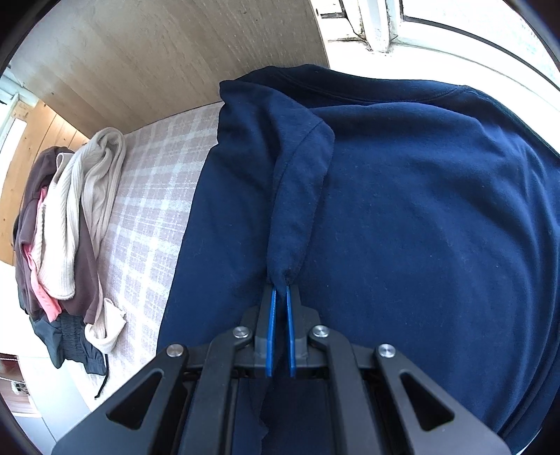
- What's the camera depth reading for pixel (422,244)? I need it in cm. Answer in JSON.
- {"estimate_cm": 10.8}
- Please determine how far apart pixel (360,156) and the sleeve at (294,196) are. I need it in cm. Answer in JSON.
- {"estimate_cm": 5.4}
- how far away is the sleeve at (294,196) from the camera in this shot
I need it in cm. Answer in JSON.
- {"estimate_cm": 11.9}
